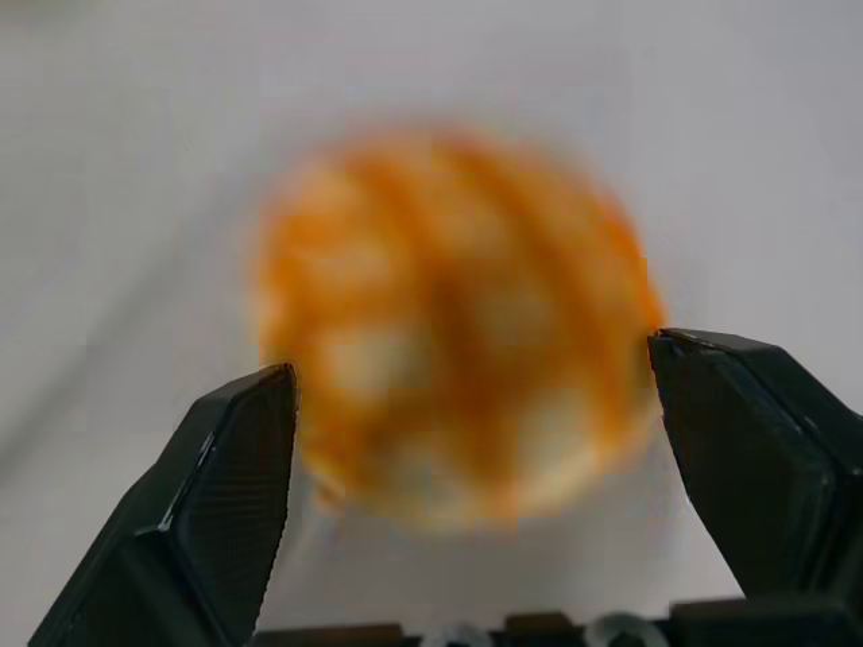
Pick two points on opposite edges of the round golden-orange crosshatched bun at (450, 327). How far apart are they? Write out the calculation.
True size ≈ 8.0 cm
Edges: (259, 337), (663, 318)
Size in the image = √((663 − 259)² + (337 − 318)²) = 404 px
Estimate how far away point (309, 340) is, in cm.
9.9
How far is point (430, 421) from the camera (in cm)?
9.4
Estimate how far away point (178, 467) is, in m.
0.065
